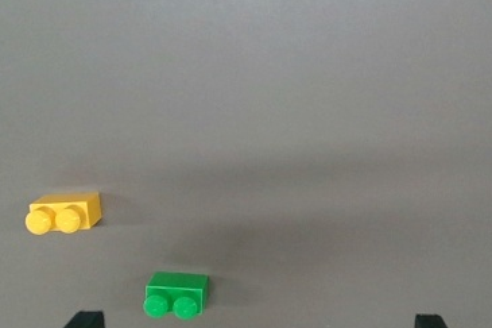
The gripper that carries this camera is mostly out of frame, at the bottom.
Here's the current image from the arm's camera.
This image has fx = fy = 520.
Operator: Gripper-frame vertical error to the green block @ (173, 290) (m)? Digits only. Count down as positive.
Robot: +0.153
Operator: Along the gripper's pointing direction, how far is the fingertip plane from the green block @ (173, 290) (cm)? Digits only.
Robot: 39.7
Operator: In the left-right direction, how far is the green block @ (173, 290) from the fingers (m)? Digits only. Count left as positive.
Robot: +0.125
